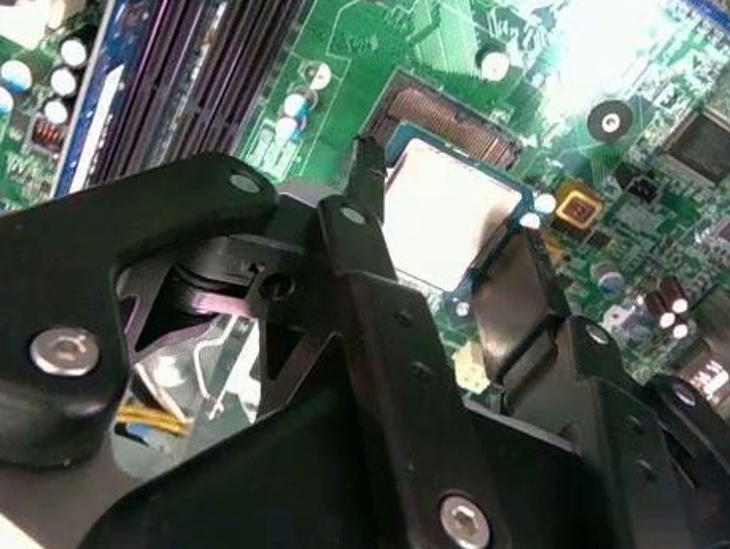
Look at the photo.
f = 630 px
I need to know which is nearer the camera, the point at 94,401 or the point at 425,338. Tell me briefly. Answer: The point at 94,401 sits closer.
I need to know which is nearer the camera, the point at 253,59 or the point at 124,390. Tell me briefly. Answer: The point at 124,390 sits closer.
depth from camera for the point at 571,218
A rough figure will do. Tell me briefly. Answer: The point at 571,218 sits about 18 centimetres away.
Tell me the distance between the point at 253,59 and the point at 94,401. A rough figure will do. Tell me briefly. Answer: I'd say 12 centimetres.
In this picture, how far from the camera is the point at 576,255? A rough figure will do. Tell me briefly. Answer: 20 centimetres, roughly.
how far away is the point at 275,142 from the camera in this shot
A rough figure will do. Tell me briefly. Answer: Somewhere near 18 centimetres.
